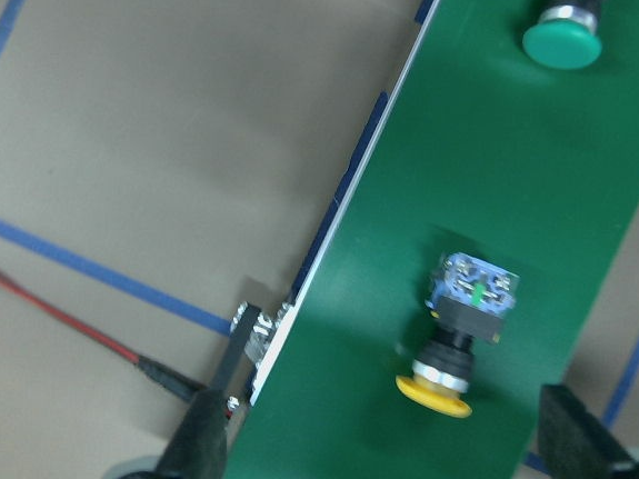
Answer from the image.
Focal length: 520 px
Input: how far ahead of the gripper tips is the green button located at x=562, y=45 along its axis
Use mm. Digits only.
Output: 130
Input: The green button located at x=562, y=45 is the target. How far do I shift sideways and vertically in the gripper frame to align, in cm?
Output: 10.6 right / 13.4 up
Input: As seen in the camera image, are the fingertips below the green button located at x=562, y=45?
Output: yes
